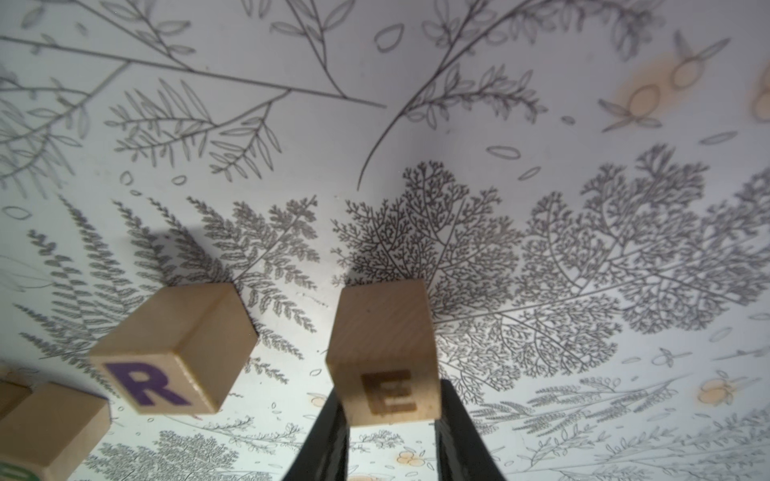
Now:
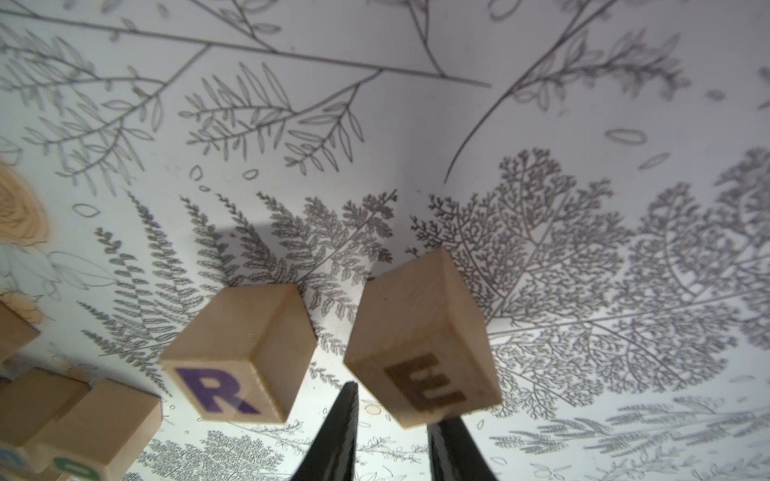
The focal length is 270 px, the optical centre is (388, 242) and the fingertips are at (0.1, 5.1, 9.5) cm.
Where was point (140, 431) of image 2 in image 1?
[85, 433]
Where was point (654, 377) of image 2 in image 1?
[561, 361]
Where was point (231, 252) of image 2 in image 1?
[167, 253]
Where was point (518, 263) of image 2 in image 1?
[431, 262]
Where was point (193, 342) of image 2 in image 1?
[123, 337]
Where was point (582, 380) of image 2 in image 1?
[501, 366]
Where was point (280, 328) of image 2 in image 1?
[212, 323]
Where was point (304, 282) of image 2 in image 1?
[241, 281]
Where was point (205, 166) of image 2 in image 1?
[134, 172]
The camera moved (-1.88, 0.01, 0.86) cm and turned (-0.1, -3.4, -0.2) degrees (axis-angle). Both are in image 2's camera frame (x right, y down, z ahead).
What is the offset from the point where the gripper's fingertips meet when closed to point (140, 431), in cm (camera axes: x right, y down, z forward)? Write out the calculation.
In image 1: (85, 433)
Lens distortion: small
Corrected for the turn = (85, 433) rotated by (0.1, 3.4, 0.2) degrees = (119, 420)
Disparity in x = 119 - 140 = -21 px
Pixels from centre = 119 - 388 = -269 px
Depth = (focal length * move right - pixels from centre * move ahead) / disparity = (270 * (-1.88) - (-269) * 0.86) / (-21) = (-507.6 - (-231.34)) / (-21) = -276.26 / (-21) = 13.2 cm
Right of the camera ~ -12.2 cm
Down from the camera ~ 8.7 cm
Offset = (right, down, depth) - fingertips = (-12.2, 8.7, 13.2) - (0.1, 5.1, 9.5) = (-12.3, 3.6, 3.7) cm
Is that point where the fingertips would close? no
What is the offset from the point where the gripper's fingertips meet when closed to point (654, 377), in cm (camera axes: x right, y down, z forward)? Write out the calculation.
In image 1: (561, 361)
Lens distortion: small
Corrected for the turn = (561, 361) rotated by (0.1, 3.4, 0.2) degrees = (584, 366)
Disparity in x = 584 - 654 = -70 px
Pixels from centre = 584 - 388 = 196 px
Depth = (focal length * move right - pixels from centre * move ahead) / disparity = (270 * (-1.88) - 196 * 0.86) / (-70) = (-507.6 - 168.56) / (-70) = -676.16 / (-70) = 9.7 cm
Right of the camera ~ 9.6 cm
Down from the camera ~ 4.5 cm
Offset = (right, down, depth) - fingertips = (9.6, 4.5, 9.7) - (0.1, 5.1, 9.5) = (9.5, -0.6, 0.2) cm
Is that point where the fingertips would close? no
